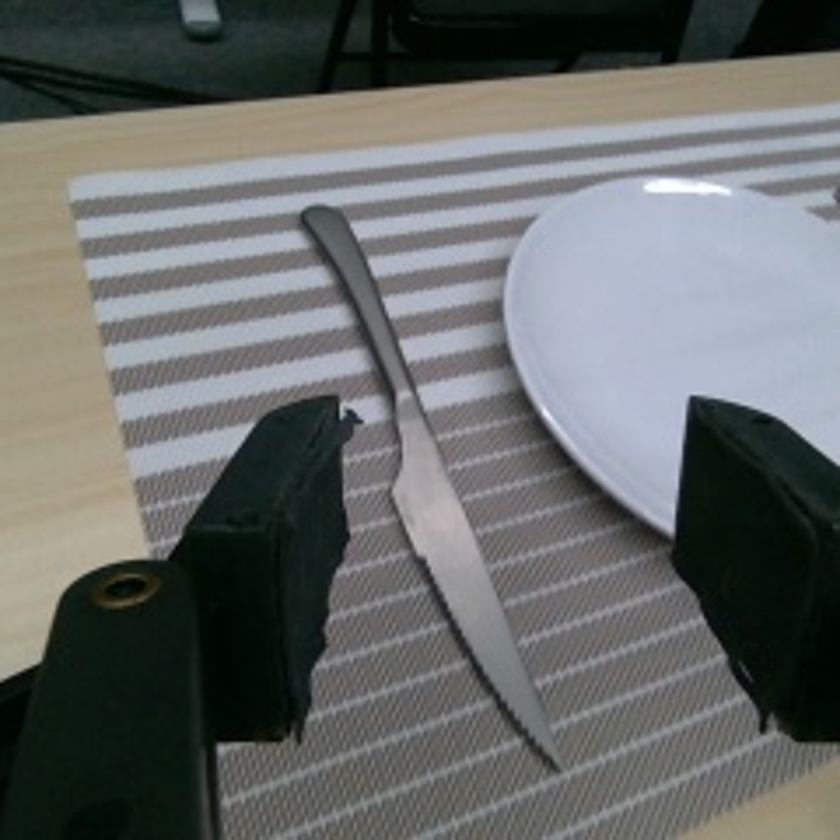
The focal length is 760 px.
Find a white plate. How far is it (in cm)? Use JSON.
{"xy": [691, 288], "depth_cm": 32.7}
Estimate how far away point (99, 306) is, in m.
0.279
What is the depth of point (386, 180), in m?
0.347
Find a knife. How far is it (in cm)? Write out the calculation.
Location: (432, 516)
Edge pixels: (398, 502), (450, 481)
Size in the image = √((450 - 398)² + (502 - 481)²) = 56 px
Actual size ≈ 1.9 cm
Depth = focal length · actual size / size in the image = 760 · 1.9 / 56 = 25.8 cm
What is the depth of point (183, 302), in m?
0.286
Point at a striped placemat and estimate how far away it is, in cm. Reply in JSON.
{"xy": [222, 309], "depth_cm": 28.7}
